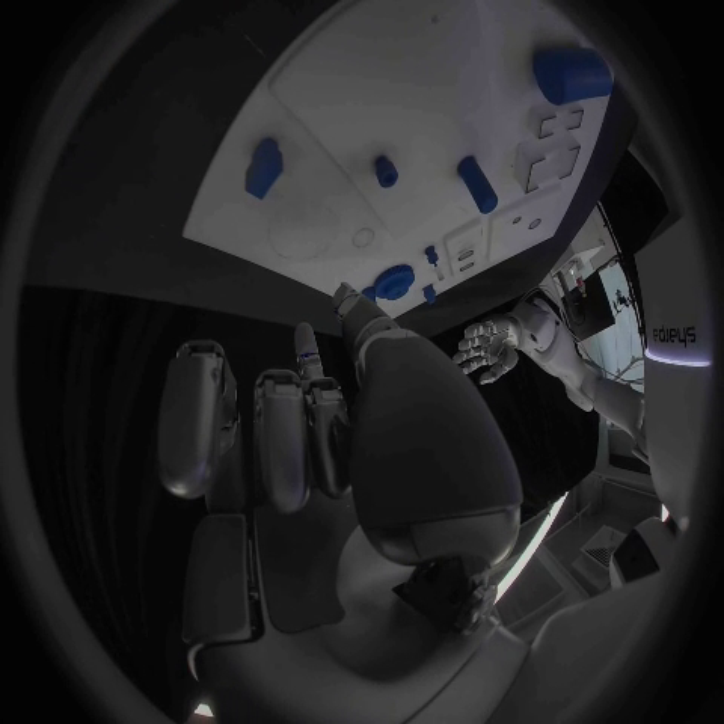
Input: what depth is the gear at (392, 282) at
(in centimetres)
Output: 27.1 cm
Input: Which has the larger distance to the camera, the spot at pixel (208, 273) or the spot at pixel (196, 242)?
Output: the spot at pixel (208, 273)
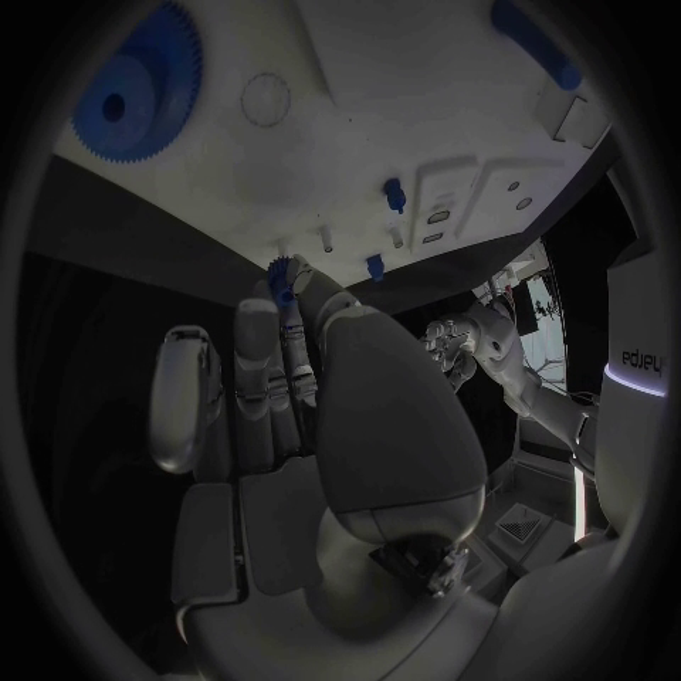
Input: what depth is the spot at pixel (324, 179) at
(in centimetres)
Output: 11.1 cm
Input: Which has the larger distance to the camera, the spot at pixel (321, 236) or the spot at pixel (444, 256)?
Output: the spot at pixel (444, 256)
